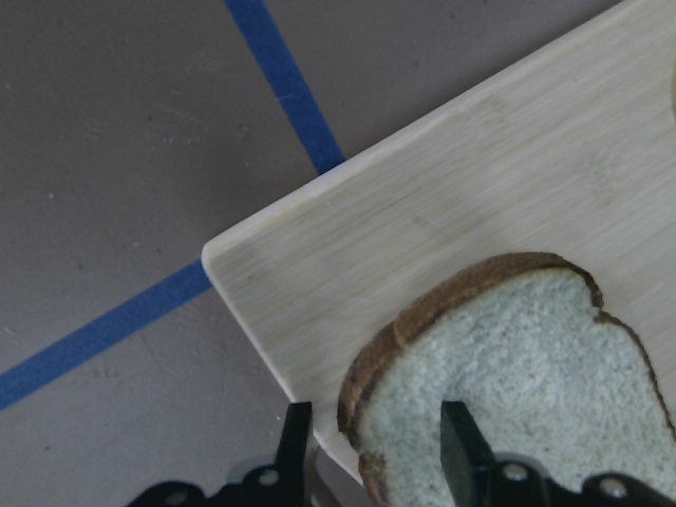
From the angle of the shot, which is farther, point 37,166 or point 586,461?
point 586,461

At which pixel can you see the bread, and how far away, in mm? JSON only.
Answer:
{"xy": [528, 359], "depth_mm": 155}

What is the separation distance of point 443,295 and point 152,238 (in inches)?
3.55

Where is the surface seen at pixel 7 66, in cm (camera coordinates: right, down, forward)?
(-9.0, -4.9, 13.0)

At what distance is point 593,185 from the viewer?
160 mm

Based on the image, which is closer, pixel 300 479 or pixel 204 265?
pixel 300 479

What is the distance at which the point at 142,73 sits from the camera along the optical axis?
0.137 m

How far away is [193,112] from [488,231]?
0.097 meters

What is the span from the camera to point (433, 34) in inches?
5.98

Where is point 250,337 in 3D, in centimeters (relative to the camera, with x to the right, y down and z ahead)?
(-2.8, 2.6, 14.8)

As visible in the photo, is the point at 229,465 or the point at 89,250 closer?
the point at 89,250

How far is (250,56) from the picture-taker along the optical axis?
142mm

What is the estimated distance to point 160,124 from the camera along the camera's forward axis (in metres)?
0.141

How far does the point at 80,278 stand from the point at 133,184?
1.29 inches

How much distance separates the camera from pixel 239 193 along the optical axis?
15.1 centimetres

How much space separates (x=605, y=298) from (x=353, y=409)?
0.098 meters

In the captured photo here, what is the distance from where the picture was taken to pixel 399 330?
0.150 metres

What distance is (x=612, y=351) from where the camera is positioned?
160 millimetres
